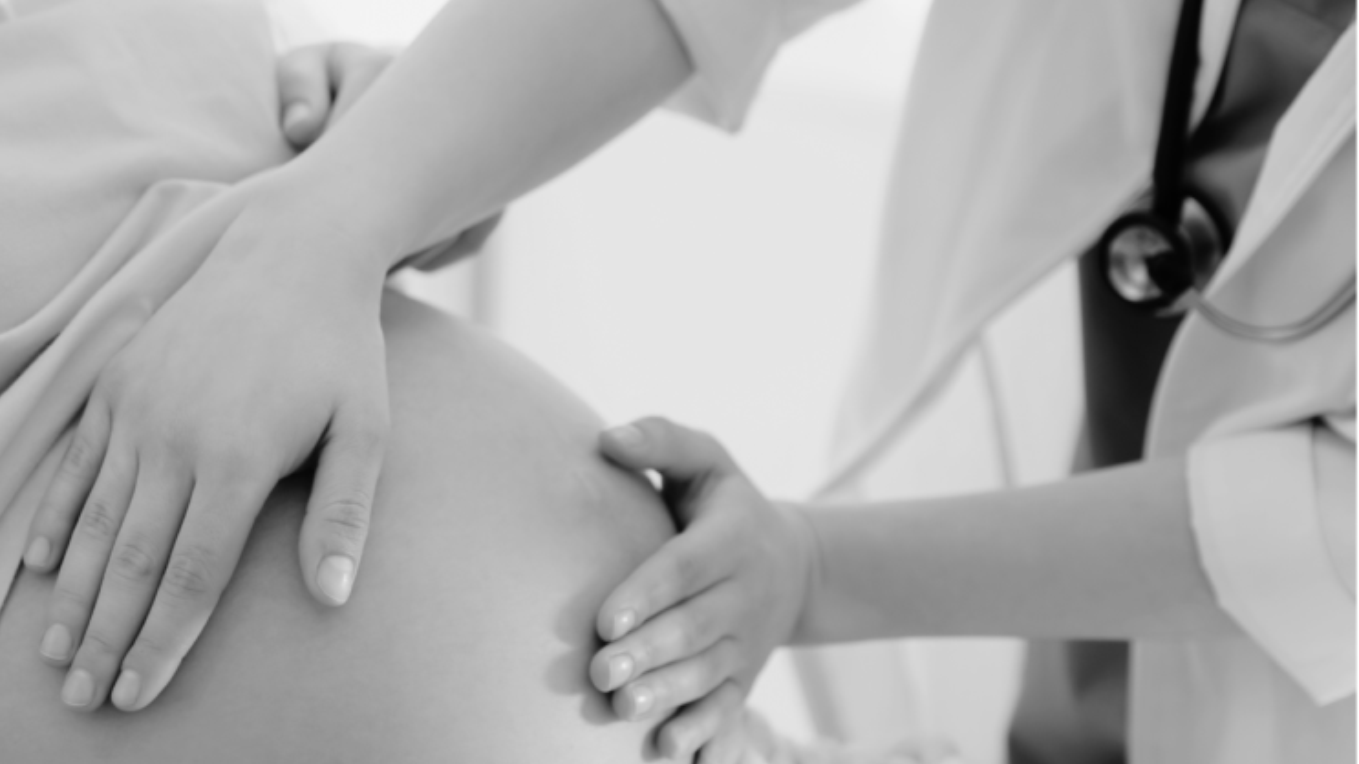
Tell me the distance from the viewpoint to the surface at (187,554). (Unit: millimetres) A rough figure will do. Leave out the unit.
736
Tell me the distance from the viewpoint to the stethoscope chest piece located at (1160,256). (Unit: millimetres) A rough figure will do. Leave out the unit.
904
Tell me the distance from the viewpoint to the surface at (449,583). (Unit: millimetres) A rough figure will do. Leave out the unit.
758
Tell me the distance from the viewpoint to the surface at (275,298). (Unit: millimetres) A rough figure will do. Leave out the unit.
782
Tell me the distance from the viewpoint to the surface at (2,163). (Unit: millimetres) A rough figure will do. Leave out the unit.
779
If you stretched a string from the surface at (187,554) straight to the stethoscope chest piece located at (1160,256), how long would it be, in millimetres? A rough figure will do. Leave out the unit.
429
